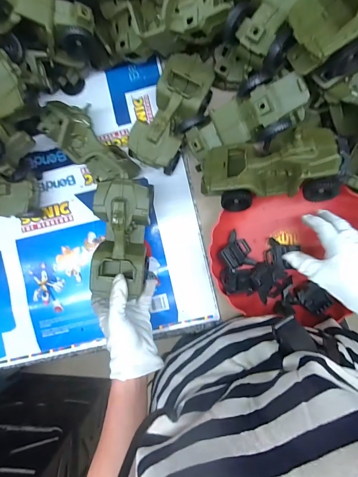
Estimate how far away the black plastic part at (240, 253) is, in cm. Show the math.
Opposite edges: (228, 235), (257, 263)
Real size ≈ 6.6 cm
Size in the image = √((257 - 228)² + (263 - 235)²) = 40 px
Focal length ≈ 300 px
Distance = focal length · real size / size in the image = 300 · 6.6 / 40 = 49.5 cm
